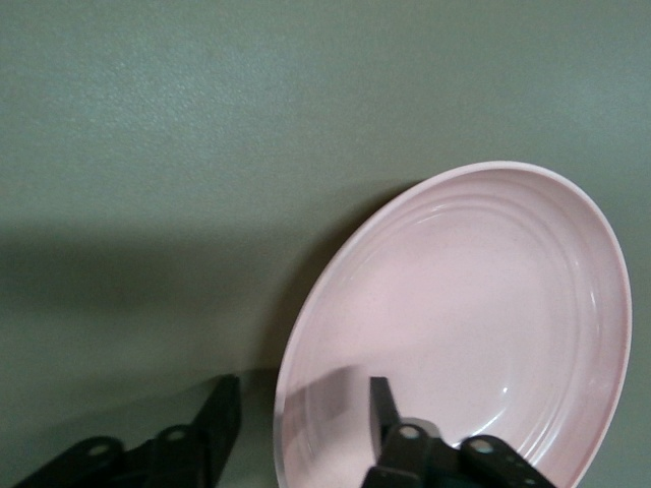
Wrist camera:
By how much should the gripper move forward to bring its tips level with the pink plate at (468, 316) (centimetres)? about 3.2 centimetres
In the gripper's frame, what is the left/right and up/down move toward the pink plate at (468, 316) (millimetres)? right 79 millimetres / up 26 millimetres
